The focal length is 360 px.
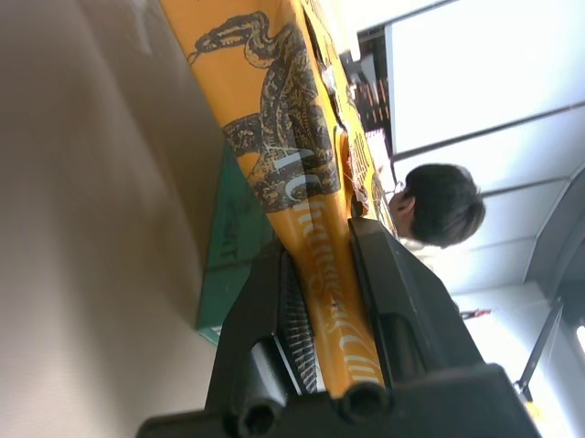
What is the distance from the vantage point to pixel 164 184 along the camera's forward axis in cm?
18.6

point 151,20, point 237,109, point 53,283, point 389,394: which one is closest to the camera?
point 389,394

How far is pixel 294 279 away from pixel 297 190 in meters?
0.020

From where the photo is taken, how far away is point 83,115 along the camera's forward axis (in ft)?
0.442

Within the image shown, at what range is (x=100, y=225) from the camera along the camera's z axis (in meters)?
0.138

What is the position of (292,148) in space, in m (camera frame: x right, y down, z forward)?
(0.000, -0.015, 0.072)

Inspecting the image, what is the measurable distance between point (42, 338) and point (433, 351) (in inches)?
4.34

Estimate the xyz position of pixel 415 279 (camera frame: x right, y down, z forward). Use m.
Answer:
(0.023, 0.011, 0.069)

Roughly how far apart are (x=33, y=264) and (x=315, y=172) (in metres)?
0.091

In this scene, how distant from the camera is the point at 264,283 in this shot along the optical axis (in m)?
0.073

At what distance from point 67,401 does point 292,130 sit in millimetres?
113

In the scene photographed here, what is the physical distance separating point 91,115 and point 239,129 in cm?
9.8

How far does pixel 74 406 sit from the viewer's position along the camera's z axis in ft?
0.381

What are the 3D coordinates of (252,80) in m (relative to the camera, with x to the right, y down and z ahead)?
(-0.008, -0.028, 0.071)

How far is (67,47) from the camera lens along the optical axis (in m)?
0.128

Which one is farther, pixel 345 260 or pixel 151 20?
pixel 151 20

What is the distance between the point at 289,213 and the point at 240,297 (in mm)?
20

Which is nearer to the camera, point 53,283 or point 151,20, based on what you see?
point 53,283

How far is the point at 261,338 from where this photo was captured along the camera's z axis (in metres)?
0.066

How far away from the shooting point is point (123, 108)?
0.522ft

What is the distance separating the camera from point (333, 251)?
8.0 cm

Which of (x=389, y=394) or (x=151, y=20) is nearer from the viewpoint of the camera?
(x=389, y=394)

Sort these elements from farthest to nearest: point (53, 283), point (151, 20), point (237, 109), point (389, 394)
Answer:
point (151, 20) > point (53, 283) > point (237, 109) > point (389, 394)
